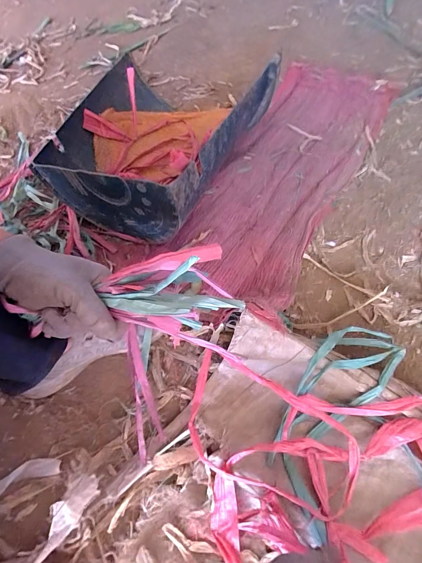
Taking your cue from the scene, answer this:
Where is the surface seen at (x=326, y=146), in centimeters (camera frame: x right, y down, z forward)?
(24.9, -29.0, 64.4)

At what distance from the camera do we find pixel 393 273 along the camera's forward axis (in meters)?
0.493

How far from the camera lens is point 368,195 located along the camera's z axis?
576mm

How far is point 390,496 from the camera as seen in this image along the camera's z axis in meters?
0.343

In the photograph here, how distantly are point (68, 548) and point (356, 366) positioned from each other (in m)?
0.393

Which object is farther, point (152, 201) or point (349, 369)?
point (152, 201)

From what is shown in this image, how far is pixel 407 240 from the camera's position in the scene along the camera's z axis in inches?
20.47

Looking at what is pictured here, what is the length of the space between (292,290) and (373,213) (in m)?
0.243

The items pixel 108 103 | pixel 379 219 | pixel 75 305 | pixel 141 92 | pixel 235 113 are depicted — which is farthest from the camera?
pixel 141 92

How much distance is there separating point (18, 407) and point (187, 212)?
373mm

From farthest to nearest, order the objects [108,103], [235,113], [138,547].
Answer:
[108,103] > [235,113] > [138,547]

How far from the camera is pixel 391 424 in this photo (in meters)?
0.366

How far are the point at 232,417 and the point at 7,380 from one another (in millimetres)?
274

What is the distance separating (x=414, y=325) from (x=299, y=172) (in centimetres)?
35.4

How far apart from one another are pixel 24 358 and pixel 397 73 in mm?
1003

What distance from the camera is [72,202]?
53.9 cm

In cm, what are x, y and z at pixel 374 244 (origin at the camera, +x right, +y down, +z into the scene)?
(28.6, -6.5, 52.3)

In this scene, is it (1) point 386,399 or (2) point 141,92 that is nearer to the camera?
(1) point 386,399

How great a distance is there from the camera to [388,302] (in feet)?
1.511

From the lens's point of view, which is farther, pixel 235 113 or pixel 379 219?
pixel 379 219

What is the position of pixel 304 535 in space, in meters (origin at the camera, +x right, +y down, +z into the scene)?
(0.098, 0.269, 0.315)

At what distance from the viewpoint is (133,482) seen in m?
0.353

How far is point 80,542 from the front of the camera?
1.081 feet
